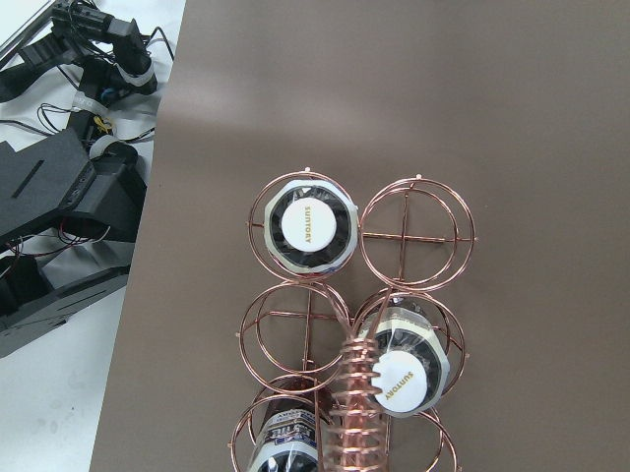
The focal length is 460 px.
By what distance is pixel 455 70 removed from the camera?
1.508 feet

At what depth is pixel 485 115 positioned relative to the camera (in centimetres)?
45.6

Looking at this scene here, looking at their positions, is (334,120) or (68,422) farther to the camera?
(68,422)

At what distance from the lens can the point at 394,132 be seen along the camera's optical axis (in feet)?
1.519

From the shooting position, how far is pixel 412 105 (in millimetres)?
462

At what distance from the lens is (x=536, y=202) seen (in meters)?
0.450

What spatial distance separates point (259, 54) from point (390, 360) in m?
0.348

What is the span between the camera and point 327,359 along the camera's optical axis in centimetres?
46.3

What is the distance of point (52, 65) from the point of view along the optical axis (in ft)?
1.837

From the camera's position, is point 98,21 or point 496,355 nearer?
point 496,355

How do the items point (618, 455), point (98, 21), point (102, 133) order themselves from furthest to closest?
1. point (102, 133)
2. point (98, 21)
3. point (618, 455)

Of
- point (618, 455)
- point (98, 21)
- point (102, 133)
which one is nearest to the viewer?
point (618, 455)

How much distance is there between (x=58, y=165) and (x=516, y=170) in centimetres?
46.9

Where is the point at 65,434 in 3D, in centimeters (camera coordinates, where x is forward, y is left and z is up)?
(60.9, 33.4, -26.2)

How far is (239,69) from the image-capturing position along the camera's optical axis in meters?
0.477

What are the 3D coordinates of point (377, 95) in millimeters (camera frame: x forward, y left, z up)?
(465, -63, 145)

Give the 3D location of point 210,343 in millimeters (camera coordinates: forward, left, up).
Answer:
(473, 109, -108)

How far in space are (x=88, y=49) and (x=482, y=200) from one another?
46.6 centimetres

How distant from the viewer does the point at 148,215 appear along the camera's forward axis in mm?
481

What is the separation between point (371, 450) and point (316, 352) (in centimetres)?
20.4

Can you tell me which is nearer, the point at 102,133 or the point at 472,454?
the point at 472,454

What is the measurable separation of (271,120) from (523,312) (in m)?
0.317

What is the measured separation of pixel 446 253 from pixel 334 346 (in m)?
0.147
